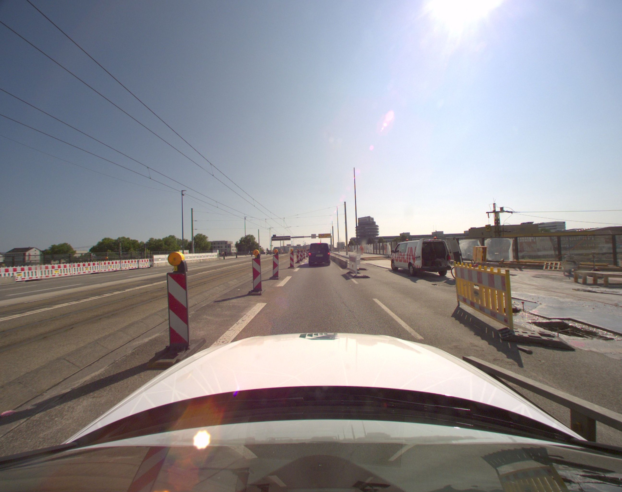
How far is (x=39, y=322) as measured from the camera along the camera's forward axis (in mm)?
4810

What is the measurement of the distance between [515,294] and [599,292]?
11.3 ft

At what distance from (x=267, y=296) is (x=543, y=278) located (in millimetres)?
13721

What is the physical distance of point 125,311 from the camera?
5.39m

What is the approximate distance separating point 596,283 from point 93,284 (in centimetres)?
2415

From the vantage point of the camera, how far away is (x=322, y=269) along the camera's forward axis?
54.0 feet

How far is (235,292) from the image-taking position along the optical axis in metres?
8.04

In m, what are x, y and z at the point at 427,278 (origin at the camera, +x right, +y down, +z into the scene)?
(5.67, 1.69, 11.83)

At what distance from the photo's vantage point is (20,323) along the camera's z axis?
15.5 ft

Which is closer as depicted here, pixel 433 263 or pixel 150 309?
pixel 150 309

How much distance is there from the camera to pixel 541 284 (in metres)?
9.84

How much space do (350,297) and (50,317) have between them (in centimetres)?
717

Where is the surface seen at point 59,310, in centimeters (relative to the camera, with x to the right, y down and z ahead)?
(-639, 161, 581)

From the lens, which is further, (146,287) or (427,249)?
(427,249)

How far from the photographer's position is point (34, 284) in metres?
14.4

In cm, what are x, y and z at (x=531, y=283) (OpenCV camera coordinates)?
(952, 168, 1023)

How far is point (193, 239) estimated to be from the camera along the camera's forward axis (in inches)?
1704

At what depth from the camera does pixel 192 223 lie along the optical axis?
43.0m

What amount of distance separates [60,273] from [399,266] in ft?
83.0

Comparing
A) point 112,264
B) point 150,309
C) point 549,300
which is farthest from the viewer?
point 112,264

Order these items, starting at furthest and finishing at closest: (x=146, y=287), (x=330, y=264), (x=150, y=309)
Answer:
(x=330, y=264), (x=146, y=287), (x=150, y=309)

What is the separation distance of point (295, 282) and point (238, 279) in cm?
261

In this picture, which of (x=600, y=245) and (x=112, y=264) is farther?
(x=112, y=264)
